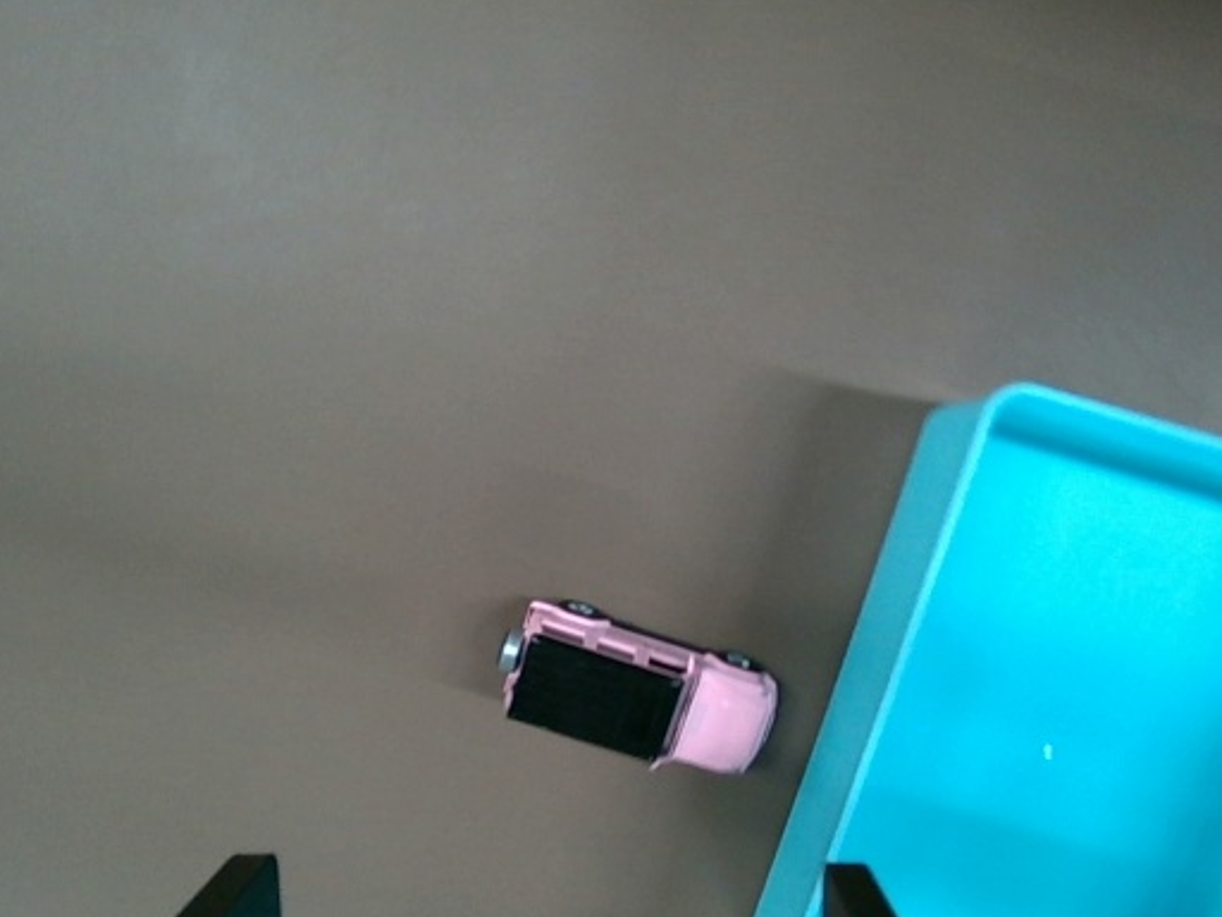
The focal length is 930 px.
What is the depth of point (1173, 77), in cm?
39.8
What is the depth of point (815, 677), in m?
0.456
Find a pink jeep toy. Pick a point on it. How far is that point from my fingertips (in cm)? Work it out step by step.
Where the fingertips would meet: pixel (558, 880), depth ≈ 16.4 cm
Pink jeep toy: pixel (600, 681), depth ≈ 41.1 cm
Ahead = object depth - fingertip depth = 41.1 - 16.4 = 24.7 cm
Right of the fingertips ≈ 0.2 cm
Down from the fingertips ≈ 0.2 cm
Total distance = √(ahead² + right² + down²) = √(24.7² + 0.2² + 0.2²) = 24.7 cm
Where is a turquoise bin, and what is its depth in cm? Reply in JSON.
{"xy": [1094, 755], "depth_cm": 45.2}
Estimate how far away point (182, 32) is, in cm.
40.9
